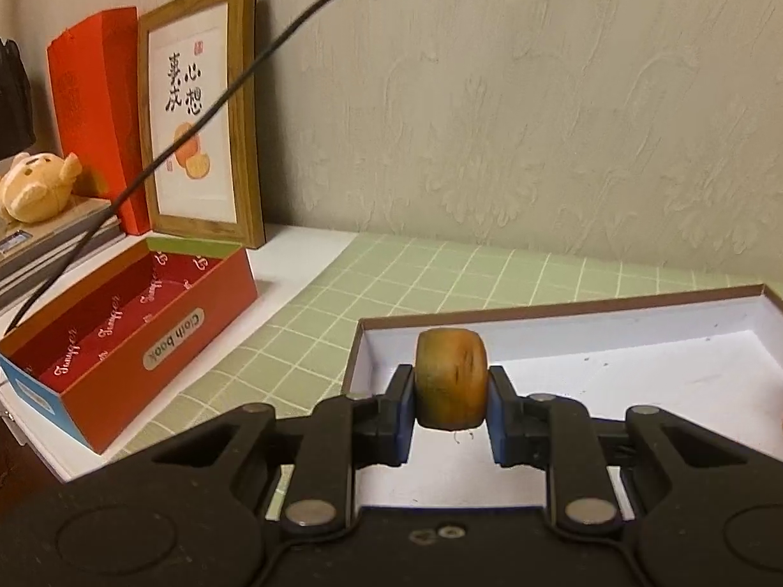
> From what you can see, is the brownish-orange fruit located at 451,365 too wide to fit between fingers opened to 0.38 inches? Yes or no?
Yes
> Which way must the brownish-orange fruit located at 451,365 move to reach the red carton located at 125,319, left or right?
left
> Would carrying the red carton located at 125,319 to the brownish-orange fruit located at 451,365 move it farther from the camera or closer to the camera?
closer
